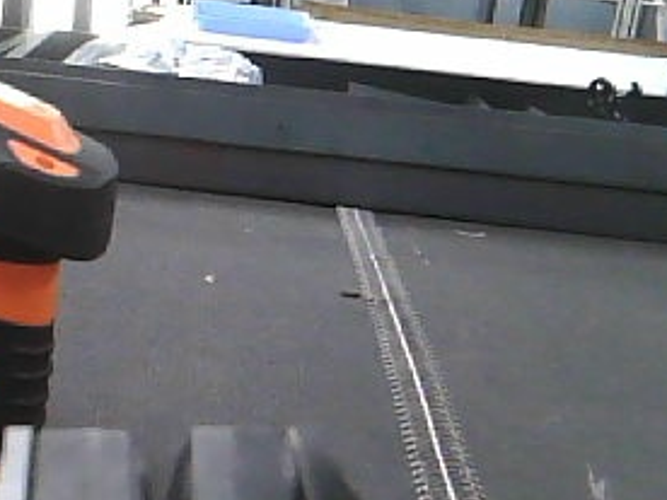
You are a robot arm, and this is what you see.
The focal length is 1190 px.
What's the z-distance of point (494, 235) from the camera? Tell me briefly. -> About 0.909 metres.
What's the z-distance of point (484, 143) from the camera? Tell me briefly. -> About 0.927 metres.
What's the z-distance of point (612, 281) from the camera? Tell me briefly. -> About 0.835 metres.
